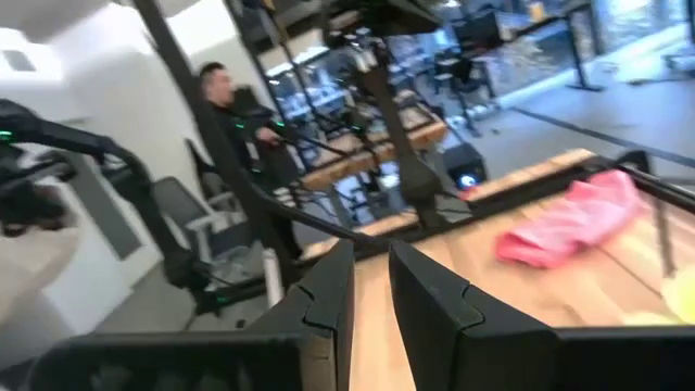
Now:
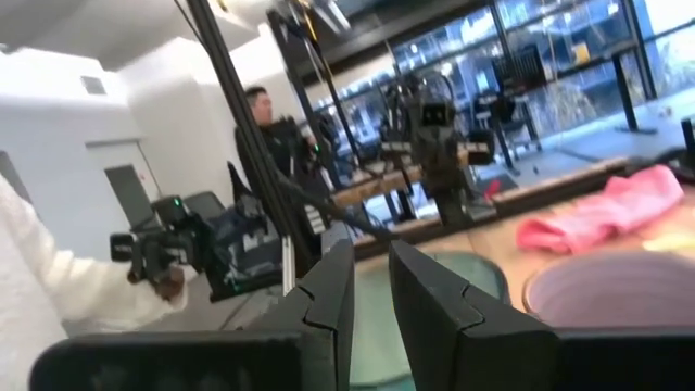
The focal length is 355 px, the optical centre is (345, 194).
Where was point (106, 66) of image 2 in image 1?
[31, 37]
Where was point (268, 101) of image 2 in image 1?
[226, 78]
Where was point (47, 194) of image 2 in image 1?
out of view
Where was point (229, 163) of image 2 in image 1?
[188, 140]
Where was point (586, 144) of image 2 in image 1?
[540, 103]
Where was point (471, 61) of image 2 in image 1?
hidden
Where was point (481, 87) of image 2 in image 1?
[440, 44]
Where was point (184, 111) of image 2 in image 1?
[130, 86]
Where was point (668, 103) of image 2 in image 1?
[614, 59]
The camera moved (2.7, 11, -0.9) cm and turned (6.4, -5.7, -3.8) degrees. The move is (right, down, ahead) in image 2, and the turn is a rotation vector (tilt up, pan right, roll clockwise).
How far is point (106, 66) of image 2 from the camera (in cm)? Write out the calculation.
In image 1: (31, 37)
Lens distortion: small
Without the rotation = (31, 37) rotated by (-6.4, 5.7, 3.8) degrees = (108, 75)
Disparity in y = 75 − 66 = 9 px, too small to triangulate
Depth by eye ≈ 432.9 cm
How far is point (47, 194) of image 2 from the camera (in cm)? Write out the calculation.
In image 1: out of view, so can't triangulate
Depth by eye ≈ 332.1 cm
